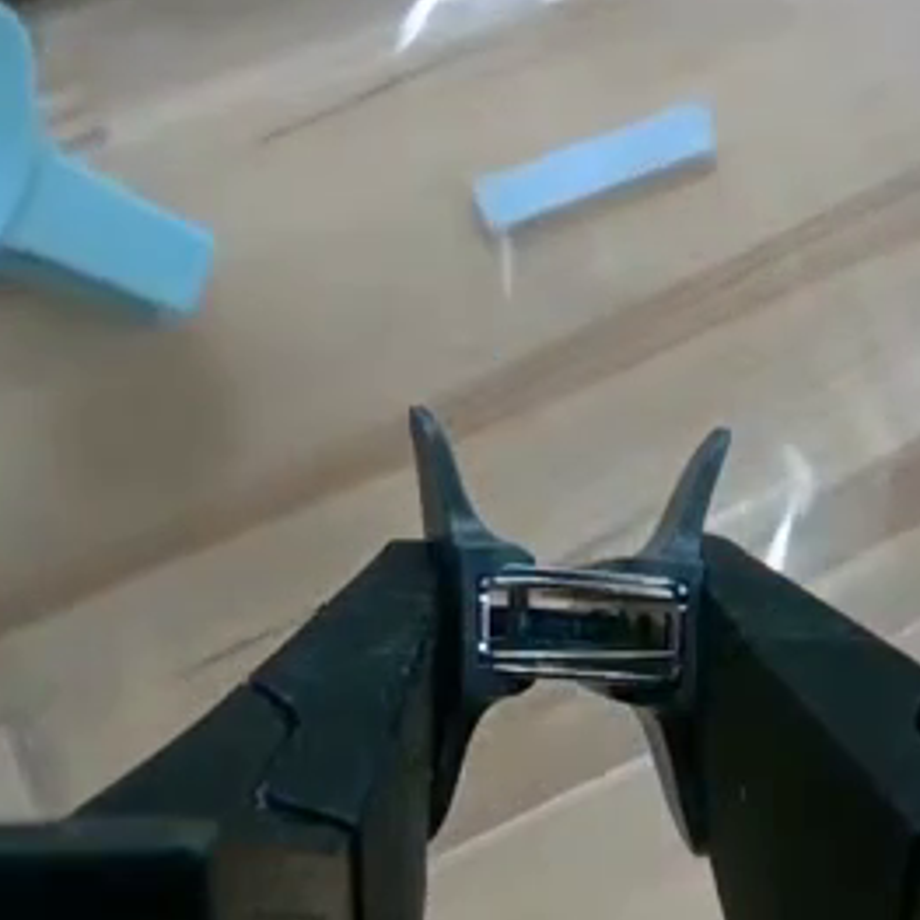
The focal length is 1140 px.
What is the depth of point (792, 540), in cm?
18.9
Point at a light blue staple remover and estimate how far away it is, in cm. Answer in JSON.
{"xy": [1, 190], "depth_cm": 13.7}
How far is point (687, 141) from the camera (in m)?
0.20
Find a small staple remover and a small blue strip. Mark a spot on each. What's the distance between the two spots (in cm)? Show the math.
Small staple remover: at (582, 624), depth ≈ 9.3 cm
Small blue strip: at (596, 169), depth ≈ 19.5 cm
Gap across the image ≈ 6.1 cm
Depth gap = 19.5 - 9.3 = 10.2 cm
Straight-line distance = sqrt(gap across the image^2 + depth gap^2) = sqrt(6.1^2 + 10.2^2) = 11.9 cm
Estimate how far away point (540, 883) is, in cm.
17.5
